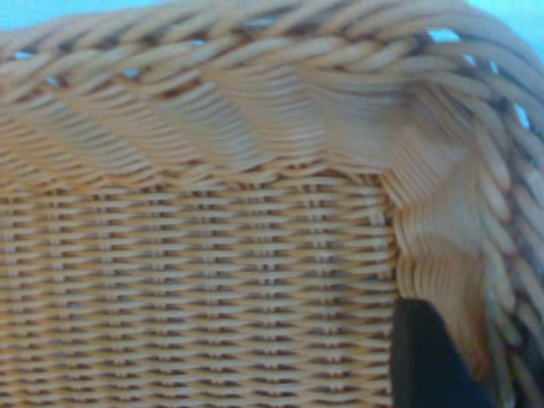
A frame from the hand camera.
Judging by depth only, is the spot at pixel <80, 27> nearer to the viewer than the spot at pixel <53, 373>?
Yes

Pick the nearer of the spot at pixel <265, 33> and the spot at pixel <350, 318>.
Should be the spot at pixel <265, 33>.

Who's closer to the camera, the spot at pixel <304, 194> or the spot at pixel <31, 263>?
The spot at pixel <304, 194>, I think.

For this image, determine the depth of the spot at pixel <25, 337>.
Roughly 0.237 m from the viewpoint.

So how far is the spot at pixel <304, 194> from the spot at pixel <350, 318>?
Approximately 0.051 m.

